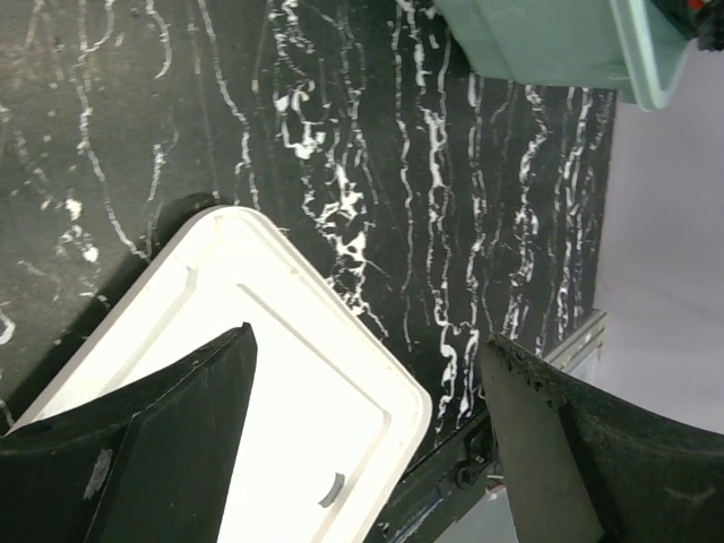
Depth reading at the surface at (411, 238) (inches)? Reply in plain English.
Roughly 15.5 inches.

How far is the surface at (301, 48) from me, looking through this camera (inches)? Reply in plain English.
Depth: 11.2 inches.

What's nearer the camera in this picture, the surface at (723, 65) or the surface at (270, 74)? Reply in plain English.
The surface at (270, 74) is closer.

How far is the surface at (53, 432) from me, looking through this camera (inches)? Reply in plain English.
About 2.7 inches.

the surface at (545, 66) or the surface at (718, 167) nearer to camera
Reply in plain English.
The surface at (545, 66) is closer.

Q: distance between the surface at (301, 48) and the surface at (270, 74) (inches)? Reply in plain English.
The distance is about 1.1 inches.

